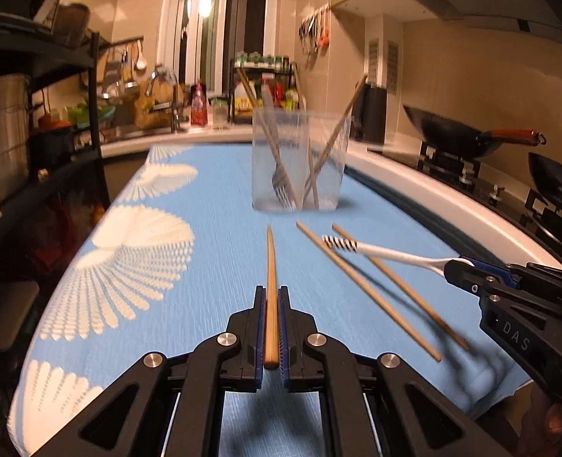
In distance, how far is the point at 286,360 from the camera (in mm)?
71

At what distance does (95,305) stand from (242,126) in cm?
111.9

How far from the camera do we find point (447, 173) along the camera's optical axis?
0.518 meters

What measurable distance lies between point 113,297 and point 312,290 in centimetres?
19.0

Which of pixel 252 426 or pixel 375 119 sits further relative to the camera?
pixel 375 119

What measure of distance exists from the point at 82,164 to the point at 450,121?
3.635 feet

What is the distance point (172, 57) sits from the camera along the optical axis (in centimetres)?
113.0

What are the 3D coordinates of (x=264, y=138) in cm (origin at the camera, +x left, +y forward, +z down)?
(2.2, 31.4, -12.5)

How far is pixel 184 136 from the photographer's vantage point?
2.711ft

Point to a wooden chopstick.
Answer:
(271, 276)

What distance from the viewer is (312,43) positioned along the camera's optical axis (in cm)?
100.6

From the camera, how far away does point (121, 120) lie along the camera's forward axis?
1.078 m

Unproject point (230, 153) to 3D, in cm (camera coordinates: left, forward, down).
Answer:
(14.3, 65.4, -21.6)

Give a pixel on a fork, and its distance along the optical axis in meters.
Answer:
(282,182), 0.350 meters

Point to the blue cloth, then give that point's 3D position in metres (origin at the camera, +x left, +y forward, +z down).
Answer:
[210, 228], at (0.092, 0.304, 0.000)

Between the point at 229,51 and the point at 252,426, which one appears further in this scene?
the point at 229,51

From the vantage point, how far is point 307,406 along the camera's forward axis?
4.60 inches

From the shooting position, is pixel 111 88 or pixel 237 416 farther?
pixel 111 88

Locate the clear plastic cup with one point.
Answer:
[300, 159]

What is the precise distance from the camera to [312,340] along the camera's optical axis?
0.252 ft

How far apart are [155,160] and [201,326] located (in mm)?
592
